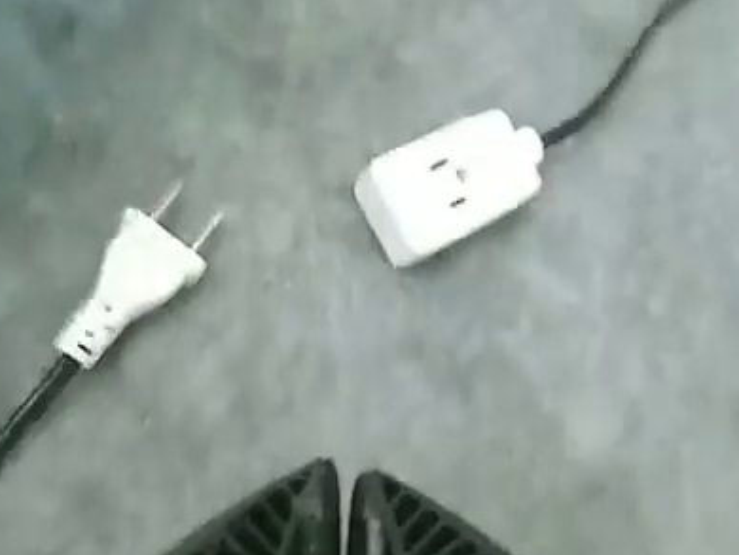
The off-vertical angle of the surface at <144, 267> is 82°.
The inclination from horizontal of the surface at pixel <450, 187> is 13°.
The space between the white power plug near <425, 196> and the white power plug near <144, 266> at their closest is 1.5 inches.
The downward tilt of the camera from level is 67°.
